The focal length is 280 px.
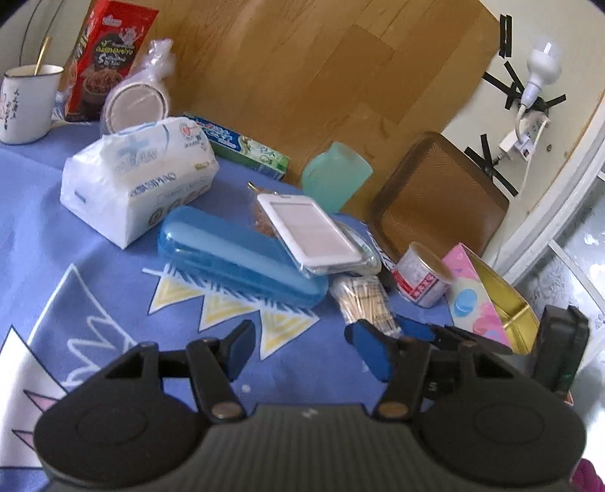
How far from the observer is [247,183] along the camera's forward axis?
0.37m

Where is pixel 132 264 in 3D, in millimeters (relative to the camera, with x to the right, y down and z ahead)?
(-127, 4, 173)

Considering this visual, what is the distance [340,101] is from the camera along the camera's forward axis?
0.43 meters

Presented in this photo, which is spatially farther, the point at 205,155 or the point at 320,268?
the point at 205,155

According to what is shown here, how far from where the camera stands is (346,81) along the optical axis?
0.41m

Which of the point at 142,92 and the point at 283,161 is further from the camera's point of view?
the point at 283,161

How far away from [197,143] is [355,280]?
201 mm

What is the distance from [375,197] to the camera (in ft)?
1.73

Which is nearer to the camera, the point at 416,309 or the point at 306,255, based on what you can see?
the point at 306,255

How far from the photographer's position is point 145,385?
6.1 cm

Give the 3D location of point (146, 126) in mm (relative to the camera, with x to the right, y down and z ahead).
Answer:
(-130, -106, 179)

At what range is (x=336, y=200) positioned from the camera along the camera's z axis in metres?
0.45

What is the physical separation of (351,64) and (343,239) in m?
0.34

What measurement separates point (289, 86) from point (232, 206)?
0.26m

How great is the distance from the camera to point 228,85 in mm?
396

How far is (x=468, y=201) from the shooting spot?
0.54m

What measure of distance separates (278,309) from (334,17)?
1.479 ft

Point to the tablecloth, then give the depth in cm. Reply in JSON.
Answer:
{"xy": [76, 265], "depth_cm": 14.0}

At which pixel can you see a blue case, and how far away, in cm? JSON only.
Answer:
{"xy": [235, 257], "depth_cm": 19.6}
